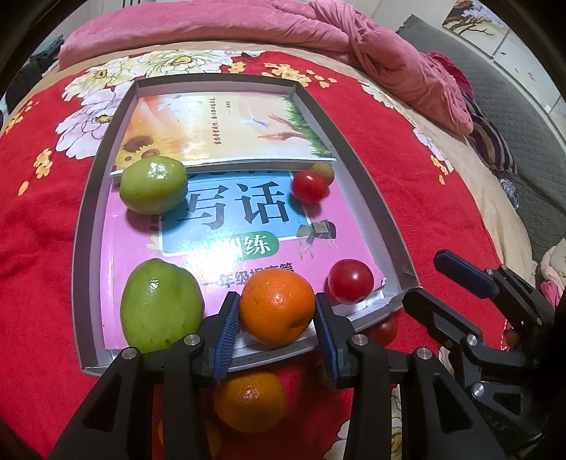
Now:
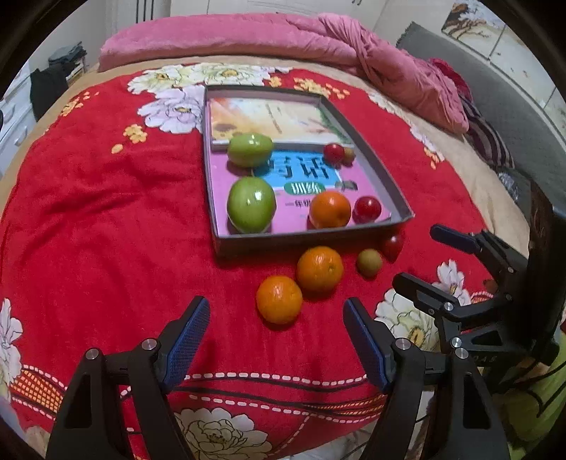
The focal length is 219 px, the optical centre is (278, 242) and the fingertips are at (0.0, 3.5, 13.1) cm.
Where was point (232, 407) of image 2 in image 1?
out of view
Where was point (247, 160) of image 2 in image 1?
[147, 205]
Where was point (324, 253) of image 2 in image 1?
[258, 388]
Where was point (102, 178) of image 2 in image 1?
[5, 234]
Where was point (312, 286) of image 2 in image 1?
[239, 429]
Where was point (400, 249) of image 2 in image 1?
[393, 336]
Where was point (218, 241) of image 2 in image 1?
[85, 376]
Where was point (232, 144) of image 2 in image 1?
[123, 181]
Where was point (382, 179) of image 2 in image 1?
[377, 217]
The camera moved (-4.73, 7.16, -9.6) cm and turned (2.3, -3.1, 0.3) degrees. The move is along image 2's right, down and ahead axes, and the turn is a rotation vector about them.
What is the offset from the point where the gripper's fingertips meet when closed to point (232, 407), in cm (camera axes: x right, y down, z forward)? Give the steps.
Match in image 1: out of view, so can't triangulate
Estimated depth ~ 13.1 cm
Right of the camera ~ -3.6 cm
Down from the camera ~ 12.8 cm
Offset = (right, down, depth) - fingertips = (-3.6, 12.8, 13.1) - (0.0, 3.5, 13.1) = (-3.6, 9.3, 0.0) cm
Is that point where the fingertips would close? no
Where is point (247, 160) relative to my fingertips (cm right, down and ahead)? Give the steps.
Match in image 1: (147, 205)
Lens distortion: too large to triangulate
Estimated depth ~ 22.3 cm
Right of the camera ~ -3.4 cm
Down from the camera ~ -8.8 cm
Offset = (right, down, depth) - fingertips = (-3.4, -8.8, 22.3) - (0.0, 3.5, 13.1) = (-3.4, -12.3, 9.2) cm
Is that point where the fingertips would close? no
